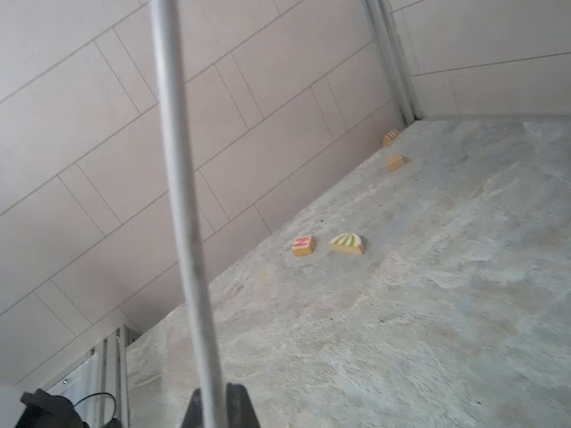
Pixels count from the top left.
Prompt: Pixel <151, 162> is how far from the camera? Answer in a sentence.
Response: Relative to the camera, pixel <151, 162> sits at a depth of 0.573 m.

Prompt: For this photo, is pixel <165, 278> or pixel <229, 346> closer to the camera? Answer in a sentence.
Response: Of pixel <165, 278> and pixel <229, 346>, the lower depth value goes to pixel <229, 346>.

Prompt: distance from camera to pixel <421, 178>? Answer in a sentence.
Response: The distance between the lens and pixel <421, 178> is 0.574 m.

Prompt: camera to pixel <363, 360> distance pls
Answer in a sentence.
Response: Pixel <363, 360> appears at a camera distance of 0.369 m.

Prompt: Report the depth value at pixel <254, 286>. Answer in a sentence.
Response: In this image, the depth of pixel <254, 286> is roughly 0.541 m.

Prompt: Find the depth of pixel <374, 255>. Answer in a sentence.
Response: Along the camera's viewing axis, pixel <374, 255> is 0.483 m out.

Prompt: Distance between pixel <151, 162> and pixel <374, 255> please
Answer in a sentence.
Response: Pixel <151, 162> and pixel <374, 255> sit about 0.399 m from each other.

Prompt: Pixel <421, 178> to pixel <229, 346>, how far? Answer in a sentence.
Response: Measured point to point, pixel <421, 178> and pixel <229, 346> are 0.382 m apart.

